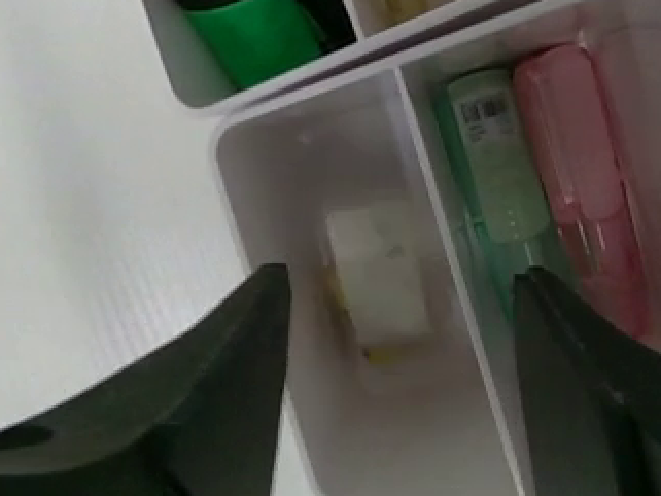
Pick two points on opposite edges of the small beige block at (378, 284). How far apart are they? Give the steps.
Physical size ≈ 4.5 cm
Endpoints: (365, 204), (389, 348)
Apparent size = √((389 − 365)² + (348 − 204)²) = 146 px
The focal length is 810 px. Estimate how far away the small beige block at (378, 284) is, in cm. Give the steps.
Distance from the camera = focal length × physical size ÷ apparent size = 810 × 4.5 ÷ 146 = 25.0 cm
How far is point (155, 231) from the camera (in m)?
0.257
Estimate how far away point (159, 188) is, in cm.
25.6
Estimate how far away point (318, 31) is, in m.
0.217
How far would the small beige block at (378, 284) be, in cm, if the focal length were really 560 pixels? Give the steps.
Distance from the camera = focal length × physical size ÷ apparent size = 560 × 4.5 ÷ 146 = 17.3 cm
